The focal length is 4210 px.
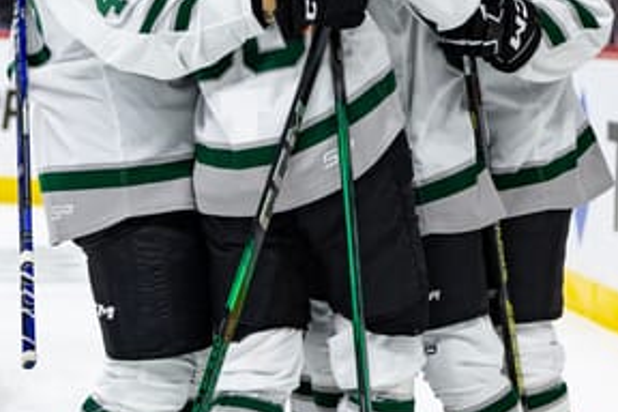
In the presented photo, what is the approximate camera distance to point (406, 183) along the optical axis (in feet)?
18.4

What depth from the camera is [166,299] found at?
18.5 feet

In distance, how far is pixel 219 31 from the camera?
5250mm

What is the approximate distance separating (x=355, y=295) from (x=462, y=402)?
0.51 meters

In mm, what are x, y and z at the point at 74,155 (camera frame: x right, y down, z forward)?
(-319, -68, 5701)

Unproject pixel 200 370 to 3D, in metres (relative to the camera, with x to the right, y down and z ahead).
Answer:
(-0.15, 0.23, 5.83)

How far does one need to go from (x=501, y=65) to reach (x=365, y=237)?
1.24 ft

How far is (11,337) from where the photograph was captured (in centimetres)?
1128

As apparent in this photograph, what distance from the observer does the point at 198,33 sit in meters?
5.27

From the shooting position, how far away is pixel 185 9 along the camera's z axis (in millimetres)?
5318

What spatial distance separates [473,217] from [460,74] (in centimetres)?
22

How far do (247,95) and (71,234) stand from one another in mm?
424

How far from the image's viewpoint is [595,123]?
40.3 feet

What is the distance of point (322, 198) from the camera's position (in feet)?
18.0

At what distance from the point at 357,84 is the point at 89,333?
5.88 metres

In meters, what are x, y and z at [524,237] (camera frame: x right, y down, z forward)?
(0.32, 0.05, 6.24)

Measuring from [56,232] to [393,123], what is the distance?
51 centimetres

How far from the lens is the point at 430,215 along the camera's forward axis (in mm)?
5863
